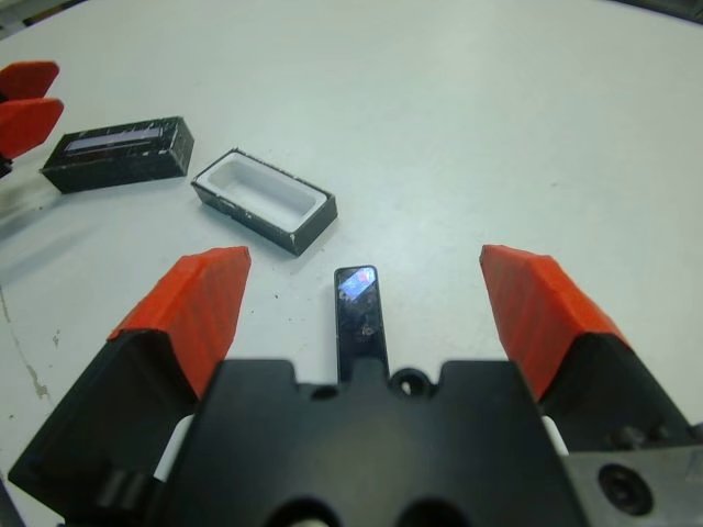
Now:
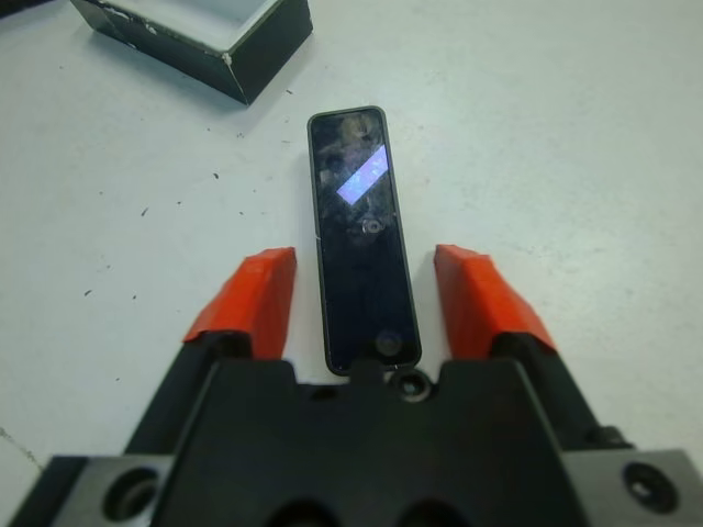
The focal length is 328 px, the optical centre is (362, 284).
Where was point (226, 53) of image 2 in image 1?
[292, 234]
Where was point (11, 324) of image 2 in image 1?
hidden
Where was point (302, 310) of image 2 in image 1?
[324, 380]
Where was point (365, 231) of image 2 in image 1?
[364, 333]
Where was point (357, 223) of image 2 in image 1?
[359, 329]
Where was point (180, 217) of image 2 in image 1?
[252, 320]
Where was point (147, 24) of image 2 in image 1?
[247, 213]
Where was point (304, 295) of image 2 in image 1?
[326, 371]
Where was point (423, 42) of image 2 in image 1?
[401, 225]
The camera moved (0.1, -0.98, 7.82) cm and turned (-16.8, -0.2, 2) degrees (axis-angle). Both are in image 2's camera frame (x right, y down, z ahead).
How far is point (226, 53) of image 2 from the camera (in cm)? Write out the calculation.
Same point in image 1: (292, 234)
Lens distortion: small
Without the rotation = (292, 234) rotated by (16.8, 0.2, -2) degrees = (283, 131)
Shift in y = 131 - 53 = 78 px
Pixels from centre = 131 - 284 = -153 px
Depth = (focal length * move down - pixels from centre * move ahead) / shift = (328 * (-0.98) - (-153) * 7.82) / 78 = (-321.44 - (-1196.46)) / 78 = 875.02 / 78 = 11.2 cm
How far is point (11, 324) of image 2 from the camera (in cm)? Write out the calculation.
Same point in image 1: hidden, so can't triangulate
Depth ≈ 11.8 cm
